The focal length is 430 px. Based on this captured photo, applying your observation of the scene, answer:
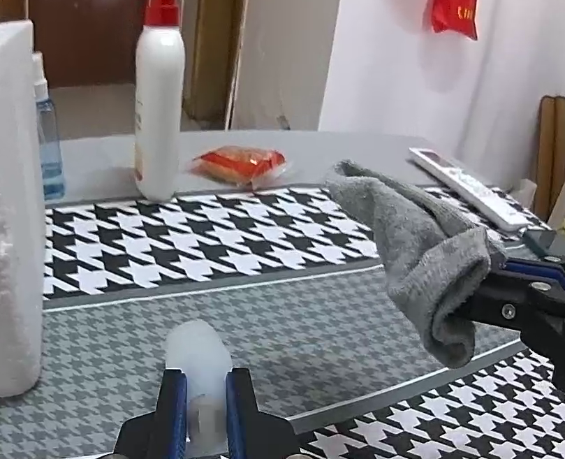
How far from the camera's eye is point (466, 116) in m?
1.754

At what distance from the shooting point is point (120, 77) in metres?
3.487

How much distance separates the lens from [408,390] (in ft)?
0.765

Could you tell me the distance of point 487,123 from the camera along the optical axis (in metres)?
1.835

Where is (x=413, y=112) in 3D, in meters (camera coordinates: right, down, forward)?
(0.532, -0.467, 1.619)

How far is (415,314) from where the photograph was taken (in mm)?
137

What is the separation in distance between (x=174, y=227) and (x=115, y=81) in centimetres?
368.9

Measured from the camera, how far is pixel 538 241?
0.422 metres

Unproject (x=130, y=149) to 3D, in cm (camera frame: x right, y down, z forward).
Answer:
(-16.3, -9.0, 44.7)

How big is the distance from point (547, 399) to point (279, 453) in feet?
0.844

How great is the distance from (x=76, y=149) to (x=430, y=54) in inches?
57.73

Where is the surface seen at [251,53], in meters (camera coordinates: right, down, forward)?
(-0.118, -0.834, 1.918)

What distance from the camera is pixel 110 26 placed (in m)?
3.202

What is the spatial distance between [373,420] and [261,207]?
0.218m

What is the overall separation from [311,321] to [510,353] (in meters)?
0.156

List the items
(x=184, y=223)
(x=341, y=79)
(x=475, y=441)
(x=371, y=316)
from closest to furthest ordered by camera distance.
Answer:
1. (x=475, y=441)
2. (x=371, y=316)
3. (x=184, y=223)
4. (x=341, y=79)

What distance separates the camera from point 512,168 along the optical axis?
2.098 metres

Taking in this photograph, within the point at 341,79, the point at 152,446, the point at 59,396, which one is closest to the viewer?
the point at 152,446

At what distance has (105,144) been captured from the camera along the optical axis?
0.451 m

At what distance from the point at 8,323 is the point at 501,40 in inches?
80.16

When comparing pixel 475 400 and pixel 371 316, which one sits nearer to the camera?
pixel 475 400

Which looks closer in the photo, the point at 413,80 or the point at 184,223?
the point at 184,223

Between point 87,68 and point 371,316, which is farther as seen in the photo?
point 87,68
